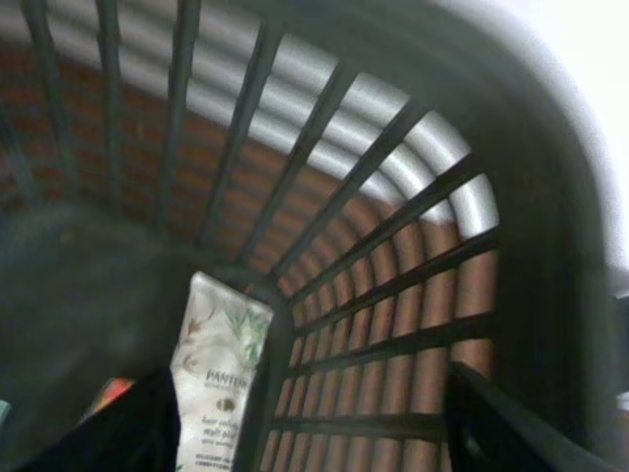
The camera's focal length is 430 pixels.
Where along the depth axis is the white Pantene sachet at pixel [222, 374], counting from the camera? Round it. 28 centimeters.
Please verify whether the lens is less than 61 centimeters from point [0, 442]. Yes.
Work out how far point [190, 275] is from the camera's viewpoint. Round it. 34 centimeters.
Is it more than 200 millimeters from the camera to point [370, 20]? No.
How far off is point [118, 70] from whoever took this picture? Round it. 21 centimeters.
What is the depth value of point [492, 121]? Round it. 17 centimeters.
